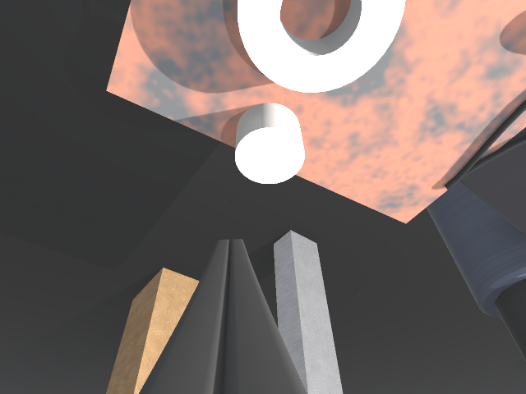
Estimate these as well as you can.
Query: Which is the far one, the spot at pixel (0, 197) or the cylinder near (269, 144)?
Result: spot at pixel (0, 197)
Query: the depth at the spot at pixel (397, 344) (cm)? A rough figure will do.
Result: 245
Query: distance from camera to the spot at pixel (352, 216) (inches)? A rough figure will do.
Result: 60
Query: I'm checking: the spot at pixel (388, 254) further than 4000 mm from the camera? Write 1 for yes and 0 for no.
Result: 0
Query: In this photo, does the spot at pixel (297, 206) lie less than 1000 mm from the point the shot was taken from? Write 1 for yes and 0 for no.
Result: 0
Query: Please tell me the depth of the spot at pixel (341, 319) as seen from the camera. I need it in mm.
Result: 2182
